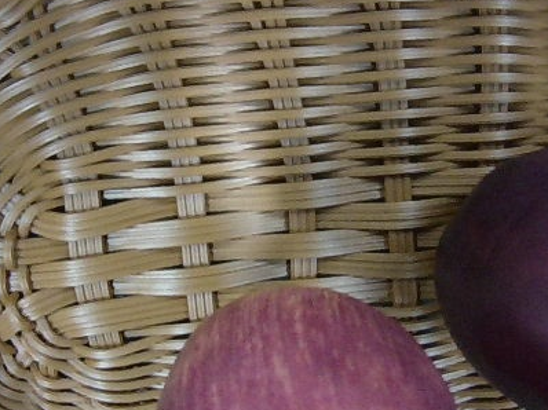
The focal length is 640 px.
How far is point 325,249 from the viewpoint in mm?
207

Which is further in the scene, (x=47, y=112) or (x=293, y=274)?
(x=293, y=274)

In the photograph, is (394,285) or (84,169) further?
(394,285)

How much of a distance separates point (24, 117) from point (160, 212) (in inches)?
1.92

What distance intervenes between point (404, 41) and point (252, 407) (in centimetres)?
12.6

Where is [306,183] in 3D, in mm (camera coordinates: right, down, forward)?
(10, -7, 201)

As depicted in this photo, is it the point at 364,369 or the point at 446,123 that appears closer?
the point at 364,369

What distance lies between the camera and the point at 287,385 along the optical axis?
0.120 metres

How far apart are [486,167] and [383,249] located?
0.137 ft

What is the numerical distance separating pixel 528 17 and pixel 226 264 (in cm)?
12.0

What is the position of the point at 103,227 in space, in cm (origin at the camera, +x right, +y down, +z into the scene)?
(-5.3, 0.7, 19.6)

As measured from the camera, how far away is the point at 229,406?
0.119m

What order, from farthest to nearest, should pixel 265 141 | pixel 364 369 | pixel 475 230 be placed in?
pixel 265 141
pixel 475 230
pixel 364 369

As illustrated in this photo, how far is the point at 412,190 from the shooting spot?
208mm

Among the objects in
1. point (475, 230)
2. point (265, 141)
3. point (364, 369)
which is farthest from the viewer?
point (265, 141)

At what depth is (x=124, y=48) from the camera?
7.32 inches

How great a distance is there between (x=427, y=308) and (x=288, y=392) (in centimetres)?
10.9

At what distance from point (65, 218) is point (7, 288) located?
0.030 m

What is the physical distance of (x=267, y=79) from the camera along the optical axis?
0.629ft

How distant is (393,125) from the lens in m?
0.200

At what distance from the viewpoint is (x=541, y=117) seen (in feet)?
0.676

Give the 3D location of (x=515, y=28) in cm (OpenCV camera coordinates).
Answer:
(7.4, -5.4, 19.9)

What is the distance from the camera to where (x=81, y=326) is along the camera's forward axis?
203mm
